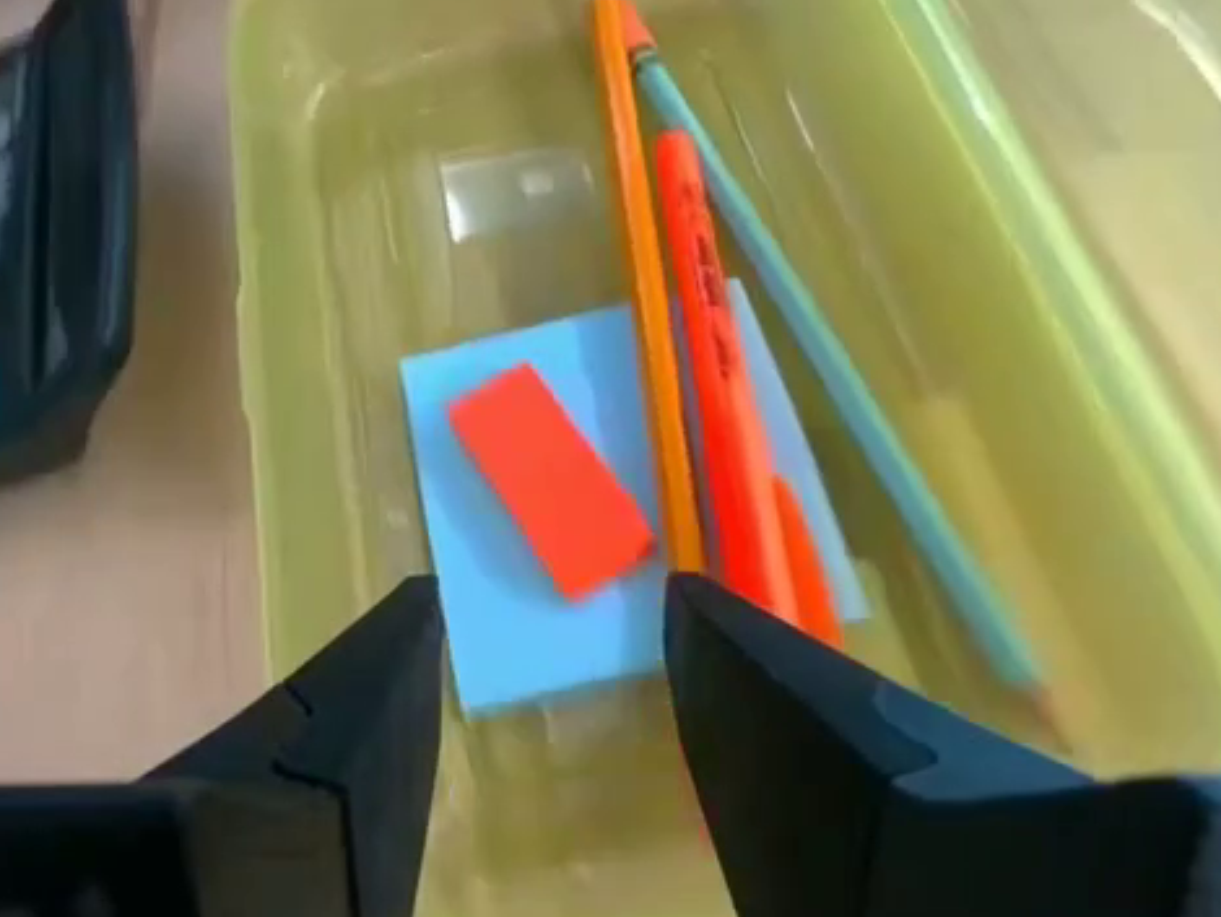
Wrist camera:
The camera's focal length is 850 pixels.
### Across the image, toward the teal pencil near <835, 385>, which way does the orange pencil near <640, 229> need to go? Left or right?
right

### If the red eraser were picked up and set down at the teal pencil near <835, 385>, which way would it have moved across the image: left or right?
right

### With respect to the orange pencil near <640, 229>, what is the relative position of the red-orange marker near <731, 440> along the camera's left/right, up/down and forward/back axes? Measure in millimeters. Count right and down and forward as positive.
(12, 45, -25)

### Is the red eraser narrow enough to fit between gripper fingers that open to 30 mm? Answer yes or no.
Yes

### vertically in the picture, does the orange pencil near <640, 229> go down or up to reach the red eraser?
down

